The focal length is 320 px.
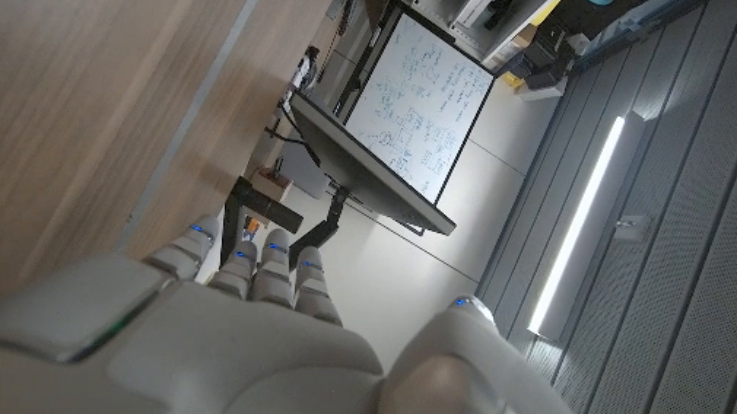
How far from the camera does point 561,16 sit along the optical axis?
2243 mm

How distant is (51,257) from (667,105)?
249.1 centimetres

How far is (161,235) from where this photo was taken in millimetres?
313

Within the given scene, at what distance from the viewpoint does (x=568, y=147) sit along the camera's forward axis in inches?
92.97

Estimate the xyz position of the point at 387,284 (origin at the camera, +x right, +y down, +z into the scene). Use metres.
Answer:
(0.125, 0.516, 2.290)

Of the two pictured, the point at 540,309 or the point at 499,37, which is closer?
the point at 540,309

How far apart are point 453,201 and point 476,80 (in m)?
0.761

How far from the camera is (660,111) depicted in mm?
1904

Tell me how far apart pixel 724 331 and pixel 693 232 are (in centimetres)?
39.6

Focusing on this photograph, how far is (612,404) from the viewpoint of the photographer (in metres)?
1.395

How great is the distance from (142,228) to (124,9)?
17.5cm

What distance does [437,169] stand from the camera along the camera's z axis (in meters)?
2.135

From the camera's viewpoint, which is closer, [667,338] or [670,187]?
[667,338]

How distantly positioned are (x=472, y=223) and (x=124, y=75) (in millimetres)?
2472

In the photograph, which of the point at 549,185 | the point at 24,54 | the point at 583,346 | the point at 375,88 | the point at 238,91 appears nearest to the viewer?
the point at 24,54

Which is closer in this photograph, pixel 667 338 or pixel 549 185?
pixel 667 338

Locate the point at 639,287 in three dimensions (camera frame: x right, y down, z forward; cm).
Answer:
(118.6, 33.6, 152.9)

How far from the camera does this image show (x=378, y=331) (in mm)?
2261

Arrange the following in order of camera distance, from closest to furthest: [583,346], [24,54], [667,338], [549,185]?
[24,54], [667,338], [583,346], [549,185]

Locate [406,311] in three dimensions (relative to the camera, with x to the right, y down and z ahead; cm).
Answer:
(26.2, 69.5, 231.6)

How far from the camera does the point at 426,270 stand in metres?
2.367

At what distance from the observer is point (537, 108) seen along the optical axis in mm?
2636

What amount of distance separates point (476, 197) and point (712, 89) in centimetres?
121.5
